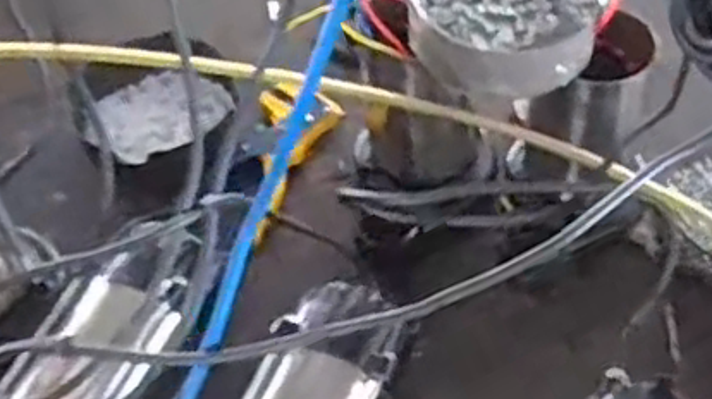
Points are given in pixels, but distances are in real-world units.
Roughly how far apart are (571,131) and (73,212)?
0.423 meters

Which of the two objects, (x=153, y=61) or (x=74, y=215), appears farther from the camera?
(x=74, y=215)

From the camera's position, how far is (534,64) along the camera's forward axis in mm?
683

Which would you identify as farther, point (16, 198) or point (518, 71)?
point (16, 198)

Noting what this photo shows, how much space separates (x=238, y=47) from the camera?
1.036m

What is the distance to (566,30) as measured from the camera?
0.703 meters

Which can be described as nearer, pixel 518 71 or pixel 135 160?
pixel 518 71

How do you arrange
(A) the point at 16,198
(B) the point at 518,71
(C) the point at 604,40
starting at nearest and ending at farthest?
(B) the point at 518,71
(C) the point at 604,40
(A) the point at 16,198

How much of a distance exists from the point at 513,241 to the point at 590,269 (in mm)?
74

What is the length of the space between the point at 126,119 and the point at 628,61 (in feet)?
1.479

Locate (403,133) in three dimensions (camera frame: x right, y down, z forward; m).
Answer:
(0.039, -0.054, 0.819)

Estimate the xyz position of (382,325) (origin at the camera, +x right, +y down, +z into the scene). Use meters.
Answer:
(0.018, 0.085, 0.667)

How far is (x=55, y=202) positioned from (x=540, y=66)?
431 mm

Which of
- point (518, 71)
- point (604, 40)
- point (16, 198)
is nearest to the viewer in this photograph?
point (518, 71)

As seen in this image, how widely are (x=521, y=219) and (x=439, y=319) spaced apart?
10.1 cm

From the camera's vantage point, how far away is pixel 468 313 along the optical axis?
0.781m

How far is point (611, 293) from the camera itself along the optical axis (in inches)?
32.08

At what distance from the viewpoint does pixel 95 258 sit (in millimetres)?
735

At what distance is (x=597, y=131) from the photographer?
760 mm

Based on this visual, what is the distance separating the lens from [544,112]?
0.763 meters

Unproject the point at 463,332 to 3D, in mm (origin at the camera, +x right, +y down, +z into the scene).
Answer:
(85, 105, 777)

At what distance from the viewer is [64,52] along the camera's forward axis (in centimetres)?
67.8

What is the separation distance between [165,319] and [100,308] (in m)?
0.047
